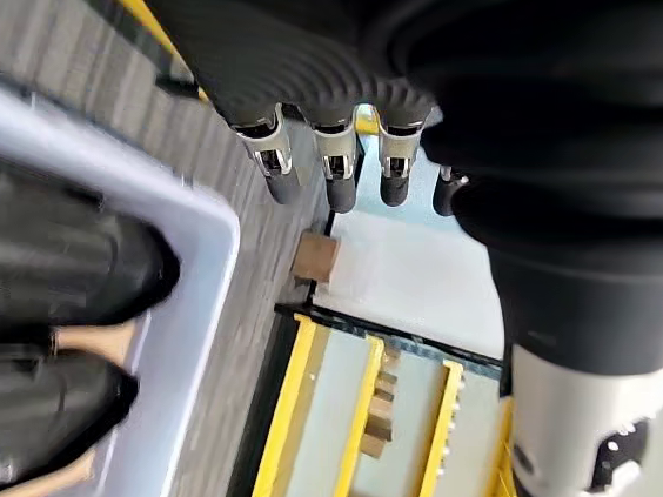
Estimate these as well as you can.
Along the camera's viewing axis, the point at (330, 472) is 1.41 metres out.
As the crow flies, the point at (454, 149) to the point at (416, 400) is 1.55 metres.
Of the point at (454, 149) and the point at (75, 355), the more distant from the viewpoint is the point at (75, 355).
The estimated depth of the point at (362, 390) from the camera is 1.39 metres.
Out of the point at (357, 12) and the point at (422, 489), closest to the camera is the point at (357, 12).
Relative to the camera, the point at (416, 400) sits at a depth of 1.44 metres.
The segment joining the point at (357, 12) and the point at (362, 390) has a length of 1.46 metres.
